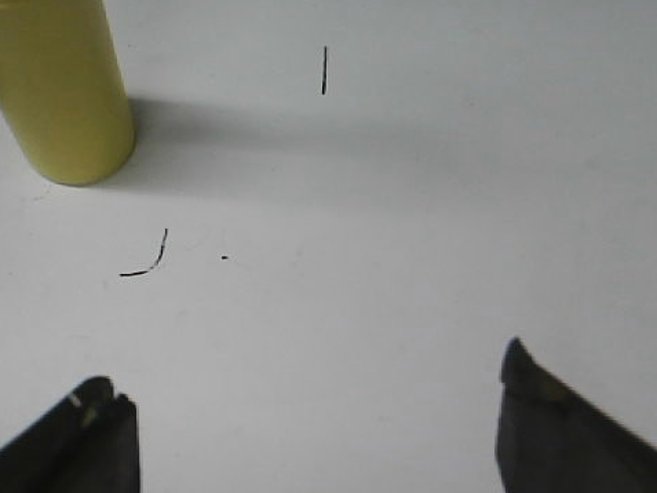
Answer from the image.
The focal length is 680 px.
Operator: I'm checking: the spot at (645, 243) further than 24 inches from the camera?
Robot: no
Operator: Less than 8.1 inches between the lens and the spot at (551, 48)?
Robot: no
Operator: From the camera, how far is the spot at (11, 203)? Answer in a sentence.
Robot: It's 14.6 inches away.
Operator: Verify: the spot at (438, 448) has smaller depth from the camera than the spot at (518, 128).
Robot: yes
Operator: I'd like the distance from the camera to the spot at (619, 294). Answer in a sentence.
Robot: It's about 15.5 inches away.
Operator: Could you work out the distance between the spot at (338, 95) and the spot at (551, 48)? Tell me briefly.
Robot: Just about 6.0 inches.
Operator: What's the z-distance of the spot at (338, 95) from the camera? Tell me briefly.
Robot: 16.9 inches, roughly.
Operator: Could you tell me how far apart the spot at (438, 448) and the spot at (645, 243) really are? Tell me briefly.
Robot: Somewhere around 7.0 inches.
